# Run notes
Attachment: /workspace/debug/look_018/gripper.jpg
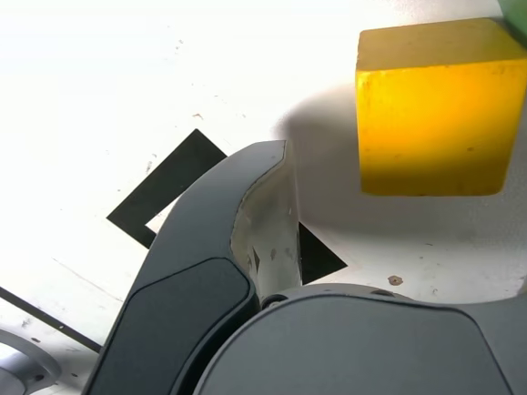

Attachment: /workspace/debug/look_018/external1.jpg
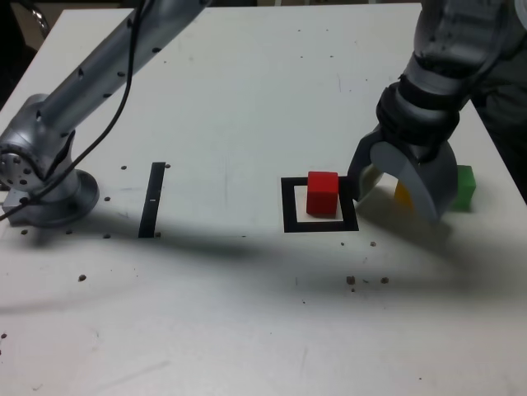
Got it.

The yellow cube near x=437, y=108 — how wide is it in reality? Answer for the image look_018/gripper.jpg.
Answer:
I'd say 40 mm.
